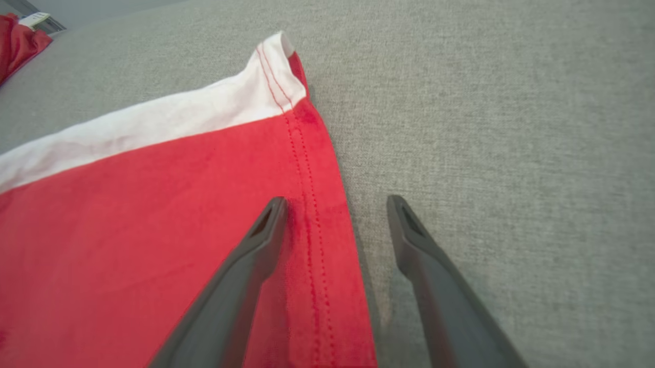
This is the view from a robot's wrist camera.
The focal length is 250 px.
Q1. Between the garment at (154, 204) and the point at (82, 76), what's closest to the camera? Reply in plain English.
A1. That's the garment at (154, 204).

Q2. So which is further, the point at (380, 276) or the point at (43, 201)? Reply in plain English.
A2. The point at (43, 201) sits farther back.

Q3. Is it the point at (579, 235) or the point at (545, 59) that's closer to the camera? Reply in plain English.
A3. That's the point at (579, 235).

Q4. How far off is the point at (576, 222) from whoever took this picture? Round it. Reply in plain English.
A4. 4 inches.

